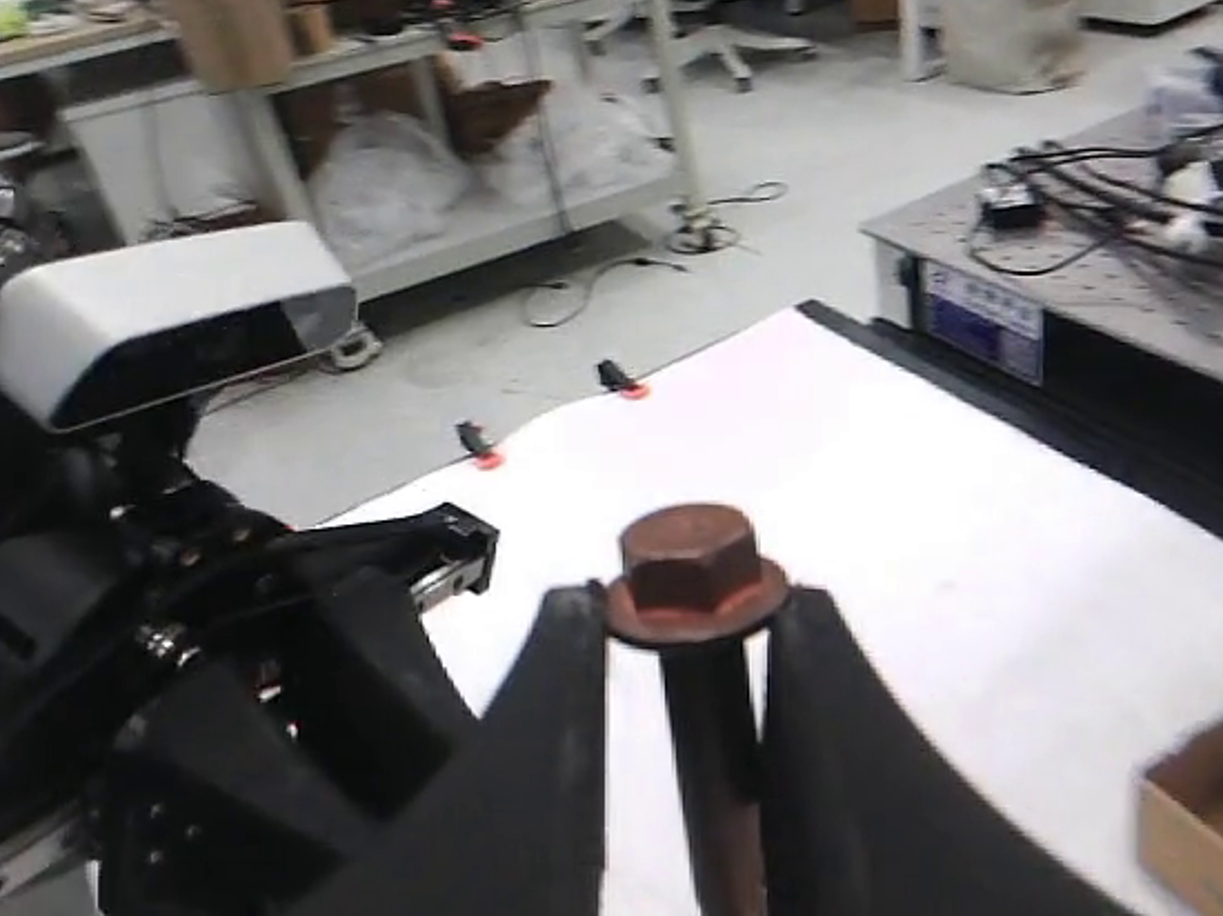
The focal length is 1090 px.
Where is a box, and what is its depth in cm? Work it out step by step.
Pixel: (234, 32)
Edges: (182, 43), (286, 20)
Size in the image = sqrt((286 - 182)**2 + (43 - 20)**2) = 107 px
Physical size ~ 17.9 cm
Depth = focal length * physical size / size in the image = 1090 * 17.9 / 107 = 182.3 cm
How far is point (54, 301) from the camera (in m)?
0.173
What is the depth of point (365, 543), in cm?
22.1
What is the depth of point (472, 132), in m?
2.605
